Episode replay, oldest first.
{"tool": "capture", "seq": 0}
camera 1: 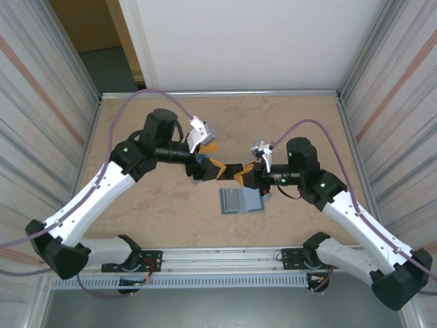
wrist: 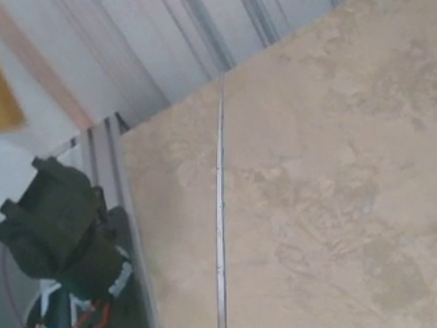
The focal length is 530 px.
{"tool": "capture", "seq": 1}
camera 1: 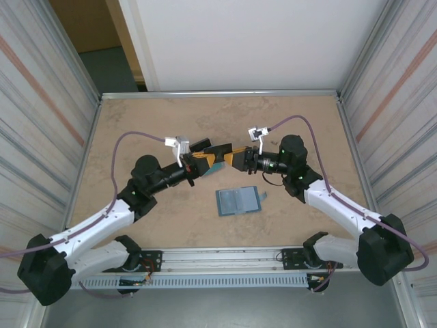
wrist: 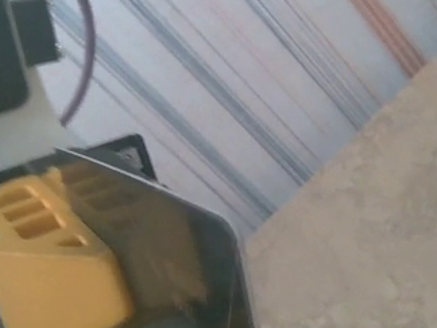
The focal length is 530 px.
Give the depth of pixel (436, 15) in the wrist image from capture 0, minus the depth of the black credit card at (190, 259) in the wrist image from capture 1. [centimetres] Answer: 52.1 cm
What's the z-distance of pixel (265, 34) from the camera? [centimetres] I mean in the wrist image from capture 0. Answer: 78.2 cm
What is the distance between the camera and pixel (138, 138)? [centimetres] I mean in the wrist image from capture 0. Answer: 71.7 cm
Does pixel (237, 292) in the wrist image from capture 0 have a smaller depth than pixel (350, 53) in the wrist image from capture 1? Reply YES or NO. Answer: YES
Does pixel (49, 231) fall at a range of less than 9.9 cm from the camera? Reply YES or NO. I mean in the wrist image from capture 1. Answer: NO
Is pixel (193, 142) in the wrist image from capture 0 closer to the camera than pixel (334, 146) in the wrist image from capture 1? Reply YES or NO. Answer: YES
